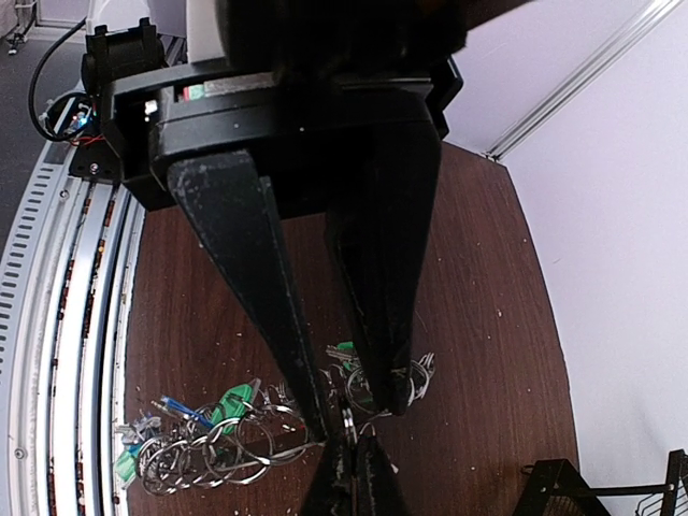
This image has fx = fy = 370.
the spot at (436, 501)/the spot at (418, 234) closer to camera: spot at (418, 234)
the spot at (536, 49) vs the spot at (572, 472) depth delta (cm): 16.2
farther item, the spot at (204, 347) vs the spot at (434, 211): spot at (434, 211)
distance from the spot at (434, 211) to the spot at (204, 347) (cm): 41.1
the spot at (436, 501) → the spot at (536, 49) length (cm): 77.0
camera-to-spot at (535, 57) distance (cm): 58.1
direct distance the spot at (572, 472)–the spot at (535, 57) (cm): 73.3
